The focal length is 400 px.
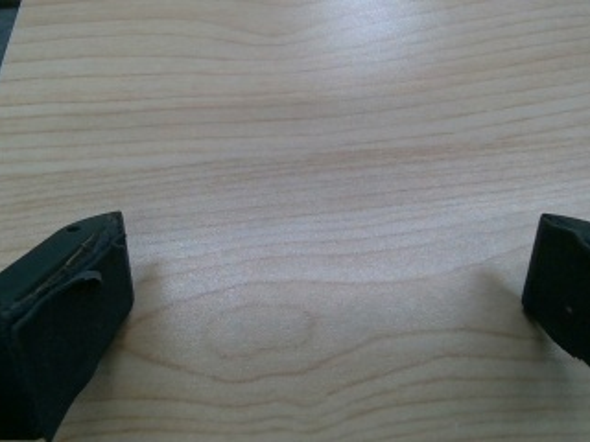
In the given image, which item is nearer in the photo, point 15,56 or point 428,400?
point 428,400

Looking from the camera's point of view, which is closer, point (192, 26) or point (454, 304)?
point (454, 304)

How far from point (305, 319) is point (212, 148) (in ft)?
0.179

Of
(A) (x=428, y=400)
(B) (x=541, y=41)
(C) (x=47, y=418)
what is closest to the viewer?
(C) (x=47, y=418)

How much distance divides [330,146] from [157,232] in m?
0.053

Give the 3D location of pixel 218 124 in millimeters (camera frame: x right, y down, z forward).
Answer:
(-23, -28, 117)

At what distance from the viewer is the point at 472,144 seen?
115 millimetres

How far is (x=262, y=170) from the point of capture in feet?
0.364

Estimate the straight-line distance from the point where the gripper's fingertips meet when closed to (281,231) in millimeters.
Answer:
14

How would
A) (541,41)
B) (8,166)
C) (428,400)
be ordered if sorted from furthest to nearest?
1. (541,41)
2. (8,166)
3. (428,400)

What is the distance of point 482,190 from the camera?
0.358 feet

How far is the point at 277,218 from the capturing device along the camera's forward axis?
0.105m

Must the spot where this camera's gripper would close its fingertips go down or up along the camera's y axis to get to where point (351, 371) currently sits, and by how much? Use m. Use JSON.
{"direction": "down", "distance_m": 0.031}

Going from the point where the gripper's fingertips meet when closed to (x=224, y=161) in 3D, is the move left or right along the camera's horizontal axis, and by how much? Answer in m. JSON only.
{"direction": "left", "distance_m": 0.027}

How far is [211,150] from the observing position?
0.372ft

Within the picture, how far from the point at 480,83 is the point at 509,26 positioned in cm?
2.9

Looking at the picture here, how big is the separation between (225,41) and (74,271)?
95mm

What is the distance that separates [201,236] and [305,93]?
0.179ft

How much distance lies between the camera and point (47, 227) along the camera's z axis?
0.103 meters

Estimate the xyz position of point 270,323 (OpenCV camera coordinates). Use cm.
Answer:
(-0.6, 2.4, 9.4)

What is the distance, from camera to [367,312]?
0.095 metres

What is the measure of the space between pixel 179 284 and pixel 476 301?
7.2 cm

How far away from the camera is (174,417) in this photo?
0.085 m

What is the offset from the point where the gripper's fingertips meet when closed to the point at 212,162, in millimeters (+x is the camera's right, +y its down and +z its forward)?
(-30, -18, 0)

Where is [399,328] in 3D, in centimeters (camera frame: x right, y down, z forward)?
(2.4, 2.5, 9.3)

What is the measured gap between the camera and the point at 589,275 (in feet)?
0.229

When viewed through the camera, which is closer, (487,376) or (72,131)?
(487,376)
